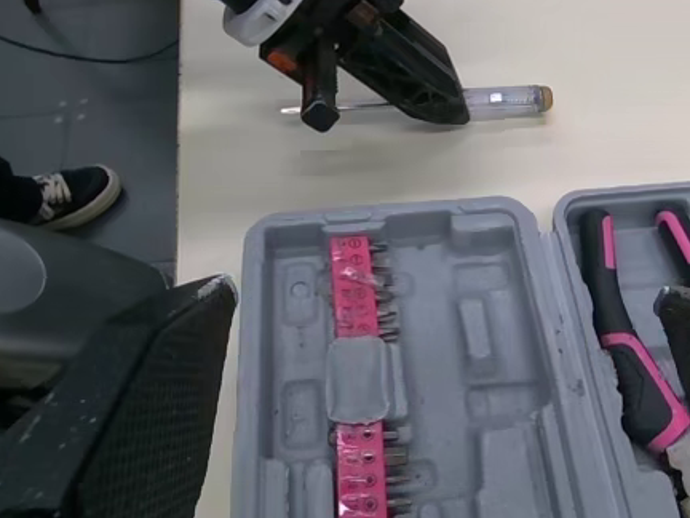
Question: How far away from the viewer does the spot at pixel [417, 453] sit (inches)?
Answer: 8.6 in

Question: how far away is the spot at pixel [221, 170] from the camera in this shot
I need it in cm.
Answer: 30.7 cm

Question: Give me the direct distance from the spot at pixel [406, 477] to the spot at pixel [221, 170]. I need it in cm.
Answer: 17.0 cm

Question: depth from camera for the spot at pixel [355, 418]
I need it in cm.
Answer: 22.1 cm

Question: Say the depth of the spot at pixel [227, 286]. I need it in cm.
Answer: 10.3 cm

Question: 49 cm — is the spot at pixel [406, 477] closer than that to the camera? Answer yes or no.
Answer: yes

